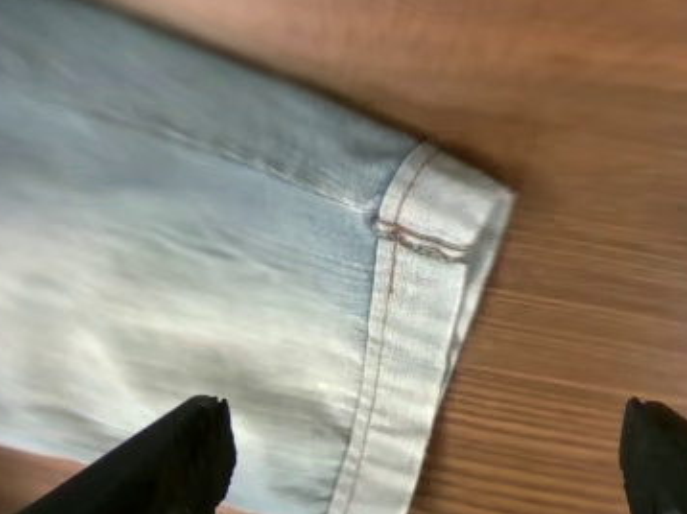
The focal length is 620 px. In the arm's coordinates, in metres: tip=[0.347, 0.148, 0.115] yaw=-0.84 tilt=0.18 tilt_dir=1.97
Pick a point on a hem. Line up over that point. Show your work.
Hem: pixel (446, 208)
Spot straight below the gripper: (492, 163)
Gap right in the picture ~ -0.016 m
Gap up in the picture ~ -0.018 m
Picture right, in the arm's axes = (cos(yaw), sin(yaw)) = (cos(-0.84), sin(-0.84)) = (0.667, -0.745)
Picture up, in the arm's axes = (-sin(yaw), cos(yaw)) = (0.745, 0.667)
Move = gap right * picture right + gap up * picture up = -0.016 * (0.667, -0.745) + (-0.018) * (0.745, 0.667) = (-0.024, 0.000) m
Target = tip + move = (0.347, 0.148) + (-0.024, 0.000) = (0.323, 0.148) m
Length of the move = sqrt((-0.024)**2 + 0.000**2) = 0.024 m
Lined up before the move (within 0.02 m)? 0.024 >= 0.02, so no
